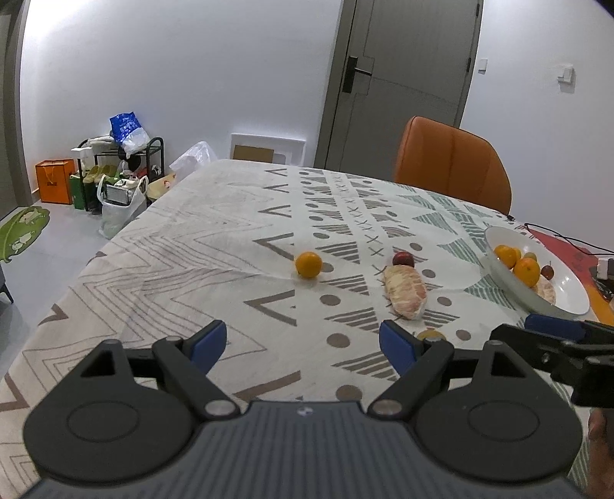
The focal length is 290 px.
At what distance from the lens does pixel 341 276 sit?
0.28 metres

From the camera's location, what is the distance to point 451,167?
0.80 m

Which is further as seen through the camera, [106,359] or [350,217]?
[350,217]

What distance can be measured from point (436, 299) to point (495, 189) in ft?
2.51

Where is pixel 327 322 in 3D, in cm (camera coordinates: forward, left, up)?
(22.5, -1.8, -5.3)

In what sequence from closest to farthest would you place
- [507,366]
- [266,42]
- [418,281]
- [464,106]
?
1. [507,366]
2. [418,281]
3. [266,42]
4. [464,106]

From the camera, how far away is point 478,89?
1274 mm

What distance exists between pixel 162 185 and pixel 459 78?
1.96 meters

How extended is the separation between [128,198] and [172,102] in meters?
0.67

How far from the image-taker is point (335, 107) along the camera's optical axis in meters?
1.51

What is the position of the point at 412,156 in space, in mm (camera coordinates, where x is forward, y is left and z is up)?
(713, -298, 275)

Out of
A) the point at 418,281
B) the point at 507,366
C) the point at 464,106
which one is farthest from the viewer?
the point at 464,106

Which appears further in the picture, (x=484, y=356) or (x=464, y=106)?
(x=464, y=106)

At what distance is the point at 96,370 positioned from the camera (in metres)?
0.07

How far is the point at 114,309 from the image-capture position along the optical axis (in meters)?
0.19

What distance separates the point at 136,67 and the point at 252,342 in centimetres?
197.3

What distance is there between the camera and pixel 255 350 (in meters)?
0.19

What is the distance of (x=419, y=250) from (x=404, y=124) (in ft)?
5.03

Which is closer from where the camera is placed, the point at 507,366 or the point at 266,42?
the point at 507,366

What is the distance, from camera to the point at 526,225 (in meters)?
0.58

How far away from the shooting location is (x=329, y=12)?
3.876 feet

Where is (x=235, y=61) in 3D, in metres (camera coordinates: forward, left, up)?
(1.349, 0.402, 1.133)

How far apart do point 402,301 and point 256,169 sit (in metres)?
0.37
